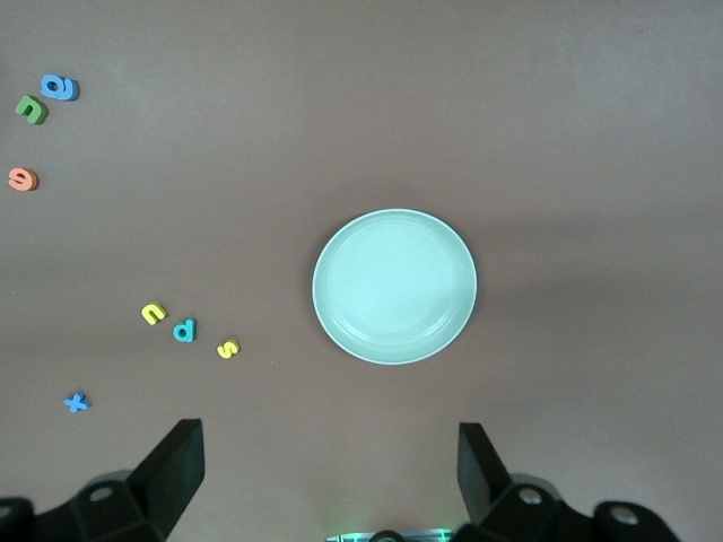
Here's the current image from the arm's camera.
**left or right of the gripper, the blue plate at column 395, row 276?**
right

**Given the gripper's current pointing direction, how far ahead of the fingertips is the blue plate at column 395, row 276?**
386mm

